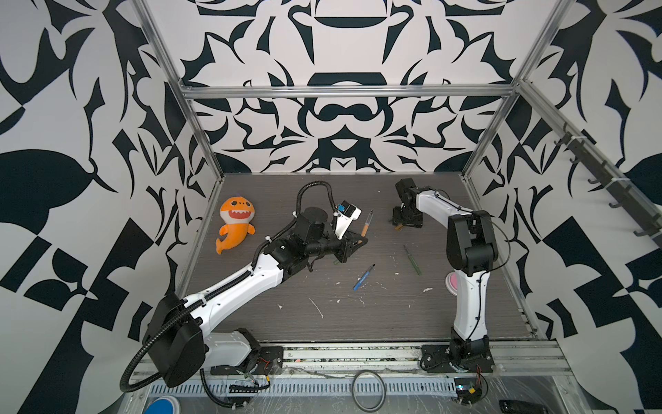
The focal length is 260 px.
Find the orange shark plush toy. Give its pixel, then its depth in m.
(237, 213), 0.988 m
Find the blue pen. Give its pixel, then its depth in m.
(363, 277), 0.912 m
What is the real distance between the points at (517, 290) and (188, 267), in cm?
121.9
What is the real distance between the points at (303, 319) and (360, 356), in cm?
20.4
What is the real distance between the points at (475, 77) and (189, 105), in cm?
107.0
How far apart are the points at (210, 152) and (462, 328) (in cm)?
115.3
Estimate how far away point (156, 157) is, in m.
0.847
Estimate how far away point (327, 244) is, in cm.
64.2
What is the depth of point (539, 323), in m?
0.855
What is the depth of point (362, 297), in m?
0.872
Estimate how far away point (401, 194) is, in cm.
89.4
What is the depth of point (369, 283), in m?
0.902
